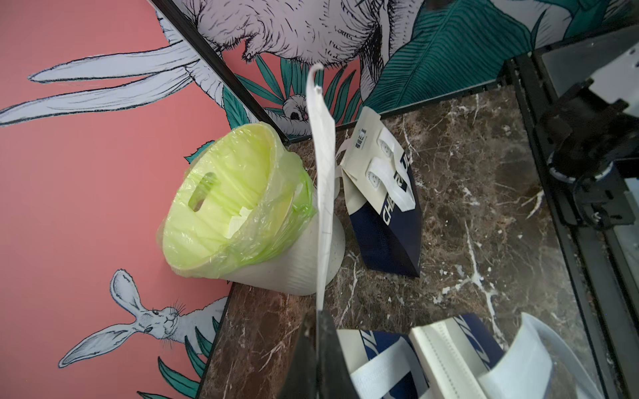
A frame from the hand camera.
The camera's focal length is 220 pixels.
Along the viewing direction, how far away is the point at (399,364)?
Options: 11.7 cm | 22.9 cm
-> 22.9 cm
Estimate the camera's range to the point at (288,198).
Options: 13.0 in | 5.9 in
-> 13.0 in
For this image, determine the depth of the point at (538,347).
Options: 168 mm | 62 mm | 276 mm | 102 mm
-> 168 mm
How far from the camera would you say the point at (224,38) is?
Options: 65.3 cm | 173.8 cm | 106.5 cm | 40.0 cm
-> 65.3 cm
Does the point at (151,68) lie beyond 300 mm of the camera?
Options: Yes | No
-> Yes
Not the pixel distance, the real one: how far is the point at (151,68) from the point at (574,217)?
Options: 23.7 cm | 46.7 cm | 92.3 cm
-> 92.3 cm
